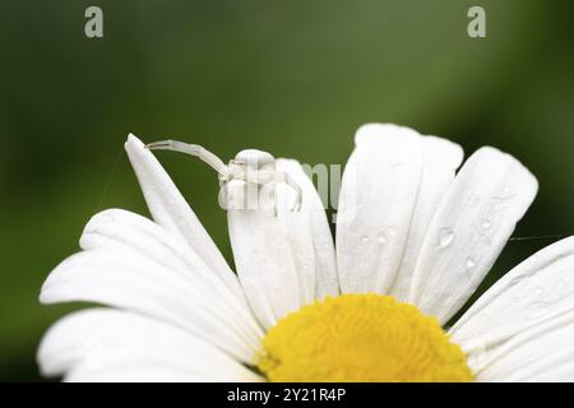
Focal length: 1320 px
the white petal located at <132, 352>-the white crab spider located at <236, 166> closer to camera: the white petal
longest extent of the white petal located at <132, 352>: 1.6 centimetres
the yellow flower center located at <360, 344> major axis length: 1.7 centimetres
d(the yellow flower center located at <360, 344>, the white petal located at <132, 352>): 2.2 centimetres
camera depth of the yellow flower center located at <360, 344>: 11.1 centimetres
